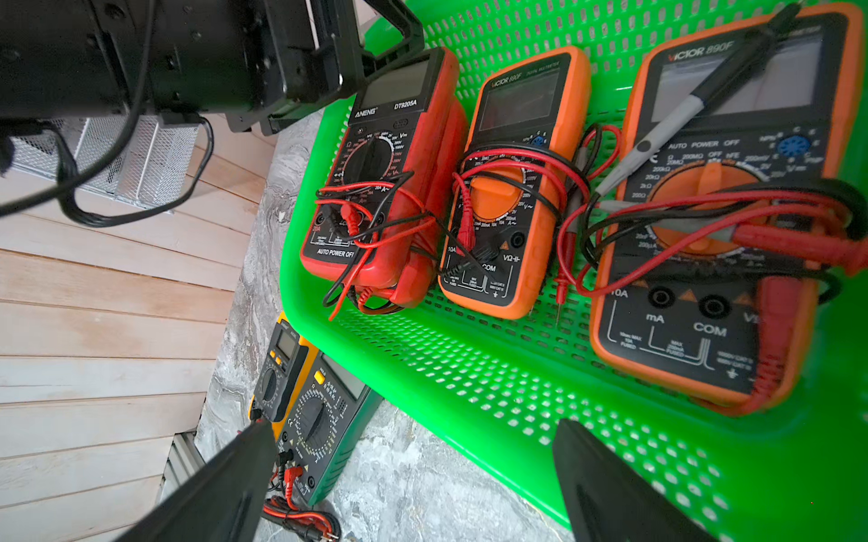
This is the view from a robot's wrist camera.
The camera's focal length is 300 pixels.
Q1. Shifting the gripper to the camera's right: is that moving closer to the orange multimeter at (673, 328)?
A1. yes

Q2. For someone standing behind the camera and facing the same way, is the orange multimeter at (673, 328) to their right or left of the red multimeter at (405, 134)?
A2. right

Q3. If you guide a person sharing the camera's view toward the bright green basket at (766, 477) by clock directions, with 12 straight ahead, is it closer to 3 o'clock or 9 o'clock?
A3. 3 o'clock

Q4. Suppose a cable pulls the red multimeter at (405, 134) and the orange multimeter at (673, 328) toward the lens at the same speed. Does the orange multimeter at (673, 328) arrive first?
A4. yes

